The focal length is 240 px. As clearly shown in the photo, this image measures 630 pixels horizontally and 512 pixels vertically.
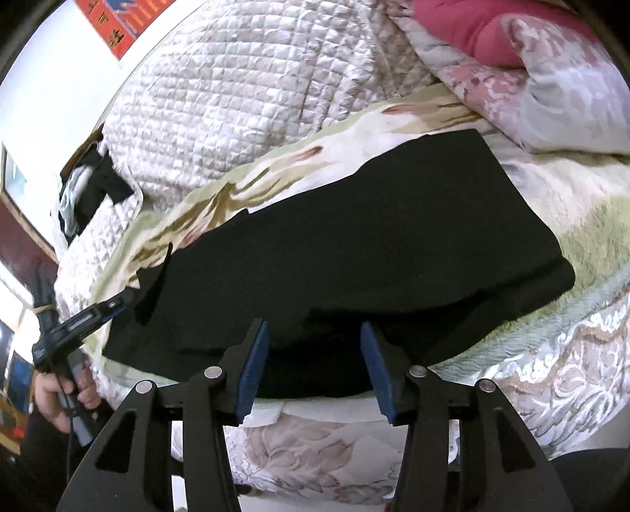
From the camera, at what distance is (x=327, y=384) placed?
140 millimetres

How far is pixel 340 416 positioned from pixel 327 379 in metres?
0.03

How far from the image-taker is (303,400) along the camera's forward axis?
15.5 centimetres

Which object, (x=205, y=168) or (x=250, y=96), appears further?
(x=205, y=168)

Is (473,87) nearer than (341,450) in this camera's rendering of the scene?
No

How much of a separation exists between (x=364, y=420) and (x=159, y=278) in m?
0.33

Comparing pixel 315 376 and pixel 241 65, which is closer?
pixel 315 376

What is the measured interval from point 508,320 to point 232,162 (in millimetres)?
607

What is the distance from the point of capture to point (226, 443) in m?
0.15

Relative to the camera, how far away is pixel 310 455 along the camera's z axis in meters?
0.13

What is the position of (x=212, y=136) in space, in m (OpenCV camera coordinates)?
(-0.247, -0.313, 0.500)

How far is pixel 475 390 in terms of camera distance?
0.203 feet

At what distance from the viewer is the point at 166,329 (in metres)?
0.24

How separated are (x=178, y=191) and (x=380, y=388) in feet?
2.35

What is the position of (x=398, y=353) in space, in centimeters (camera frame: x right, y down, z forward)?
(3.4, 3.6, 8.8)

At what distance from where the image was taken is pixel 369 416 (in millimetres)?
133

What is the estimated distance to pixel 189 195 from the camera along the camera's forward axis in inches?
21.21

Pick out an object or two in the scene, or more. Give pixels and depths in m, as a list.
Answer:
- pants (373, 243): 0.161 m
